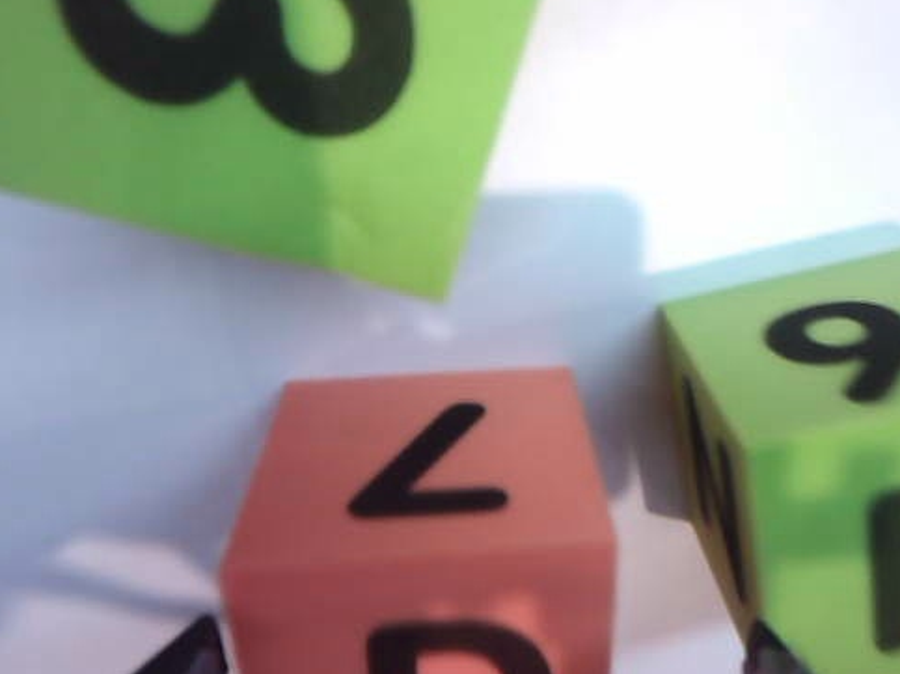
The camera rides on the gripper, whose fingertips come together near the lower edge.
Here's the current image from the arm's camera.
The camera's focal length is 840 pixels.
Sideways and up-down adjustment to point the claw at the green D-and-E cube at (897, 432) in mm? right: 53, up: 11
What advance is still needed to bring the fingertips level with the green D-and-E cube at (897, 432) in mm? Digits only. 26
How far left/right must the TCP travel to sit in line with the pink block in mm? left: 10
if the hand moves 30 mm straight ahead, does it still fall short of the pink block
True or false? False
